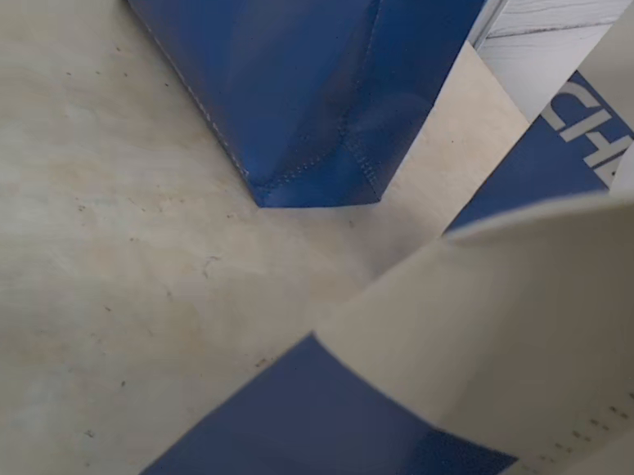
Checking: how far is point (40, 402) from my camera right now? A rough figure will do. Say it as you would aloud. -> twenty-six centimetres
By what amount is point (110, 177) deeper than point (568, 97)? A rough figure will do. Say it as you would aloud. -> five centimetres
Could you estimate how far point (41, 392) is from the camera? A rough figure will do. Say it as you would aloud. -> twenty-six centimetres
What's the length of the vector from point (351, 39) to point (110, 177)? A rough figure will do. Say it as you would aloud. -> fourteen centimetres
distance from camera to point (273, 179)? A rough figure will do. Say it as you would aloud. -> thirty-seven centimetres
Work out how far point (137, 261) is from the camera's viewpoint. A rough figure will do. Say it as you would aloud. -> thirty-two centimetres
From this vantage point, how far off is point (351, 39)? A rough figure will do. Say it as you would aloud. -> thirty-two centimetres
